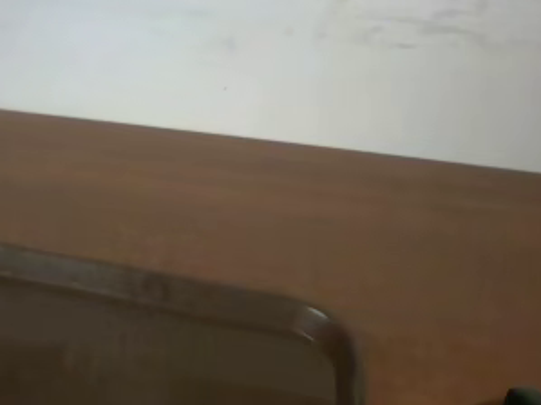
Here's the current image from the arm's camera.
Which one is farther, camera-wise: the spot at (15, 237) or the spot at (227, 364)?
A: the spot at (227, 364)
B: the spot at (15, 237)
B: the spot at (15, 237)
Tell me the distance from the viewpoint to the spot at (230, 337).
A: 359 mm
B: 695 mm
A: 359 mm
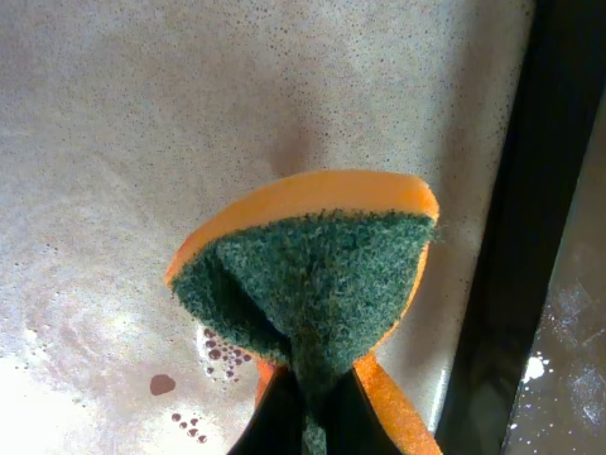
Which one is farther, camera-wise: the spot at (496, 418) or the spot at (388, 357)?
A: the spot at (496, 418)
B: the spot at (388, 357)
B: the spot at (388, 357)
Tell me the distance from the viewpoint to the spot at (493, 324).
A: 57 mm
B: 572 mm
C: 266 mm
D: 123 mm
D: 123 mm
